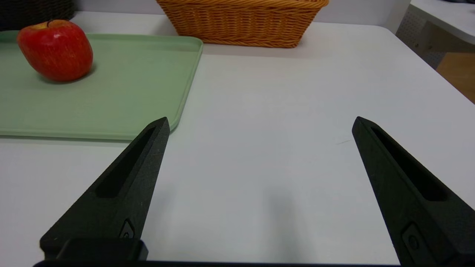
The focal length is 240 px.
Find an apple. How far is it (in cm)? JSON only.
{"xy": [53, 43], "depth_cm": 29.6}
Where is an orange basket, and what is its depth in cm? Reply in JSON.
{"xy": [268, 23], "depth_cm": 40.6}
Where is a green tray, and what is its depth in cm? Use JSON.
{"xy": [101, 106], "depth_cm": 29.9}
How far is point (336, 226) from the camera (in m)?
0.196
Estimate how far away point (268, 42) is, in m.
0.442
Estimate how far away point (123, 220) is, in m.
0.070
